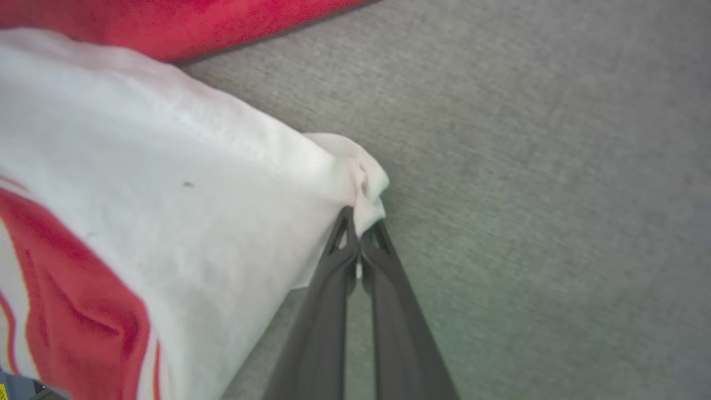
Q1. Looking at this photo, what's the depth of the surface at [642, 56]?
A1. 3.5 in

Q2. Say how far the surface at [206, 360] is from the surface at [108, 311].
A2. 1.7 in

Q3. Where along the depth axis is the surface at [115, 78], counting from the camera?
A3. 3.4 in

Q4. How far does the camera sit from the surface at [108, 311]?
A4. 3.9 in

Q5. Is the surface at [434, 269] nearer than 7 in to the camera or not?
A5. Yes

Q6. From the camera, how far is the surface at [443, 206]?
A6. 3.6 in

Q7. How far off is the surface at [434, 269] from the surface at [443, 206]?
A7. 0.9 in

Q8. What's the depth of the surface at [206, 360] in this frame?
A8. 4.0 in

